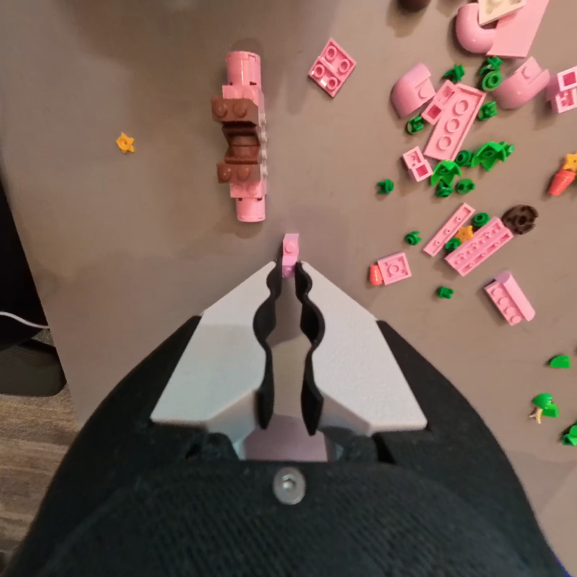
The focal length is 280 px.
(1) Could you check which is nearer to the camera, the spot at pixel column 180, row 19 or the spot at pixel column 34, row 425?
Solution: I'd say the spot at pixel column 180, row 19.
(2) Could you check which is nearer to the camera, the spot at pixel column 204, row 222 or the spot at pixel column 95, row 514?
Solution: I'd say the spot at pixel column 95, row 514.
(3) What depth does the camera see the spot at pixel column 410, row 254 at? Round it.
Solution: Looks like 0.17 metres.
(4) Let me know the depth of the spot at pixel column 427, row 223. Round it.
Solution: About 0.16 metres from the camera.
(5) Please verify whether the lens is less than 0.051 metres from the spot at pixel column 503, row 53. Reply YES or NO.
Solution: NO.
